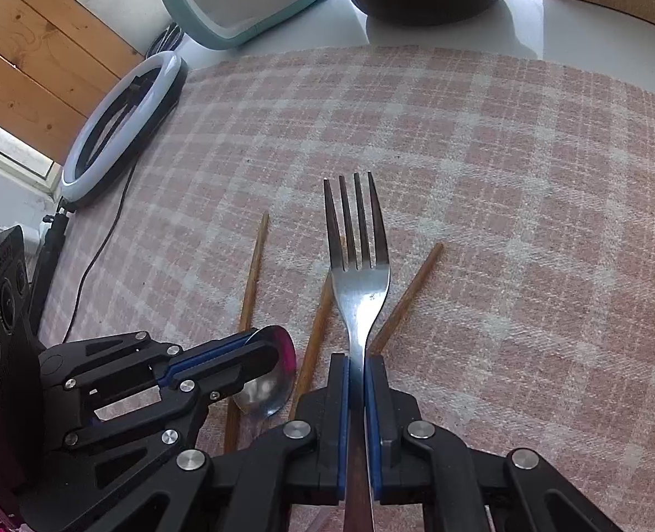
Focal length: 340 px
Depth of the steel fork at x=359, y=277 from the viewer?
0.134 m
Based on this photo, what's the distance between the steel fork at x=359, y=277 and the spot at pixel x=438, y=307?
0.049 m
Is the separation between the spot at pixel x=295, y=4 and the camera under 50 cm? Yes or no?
yes
